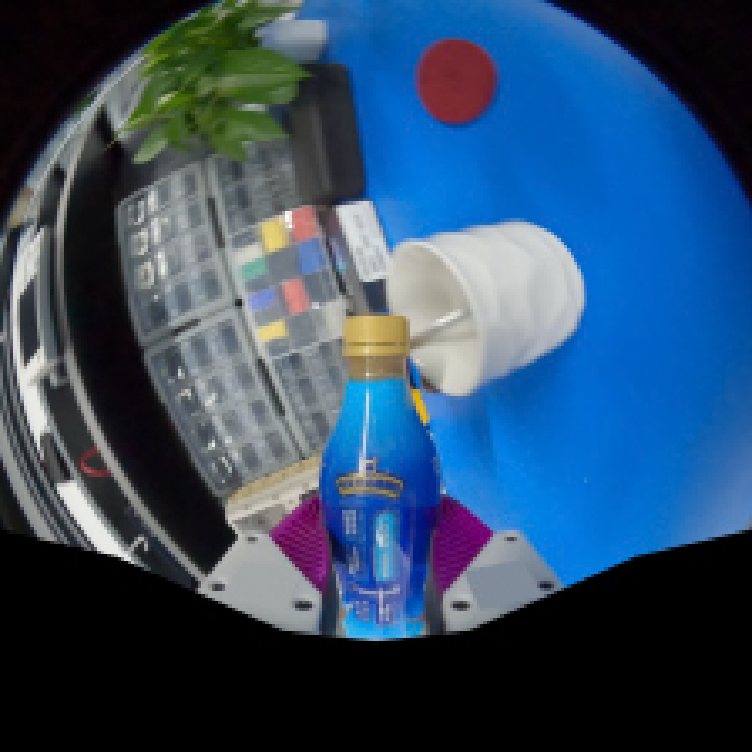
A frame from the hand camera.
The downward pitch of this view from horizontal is 17°.
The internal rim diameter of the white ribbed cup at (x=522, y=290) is 7.4 cm.
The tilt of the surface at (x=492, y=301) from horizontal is 89°.
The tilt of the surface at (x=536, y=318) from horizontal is 89°.
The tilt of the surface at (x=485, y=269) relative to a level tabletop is 88°.
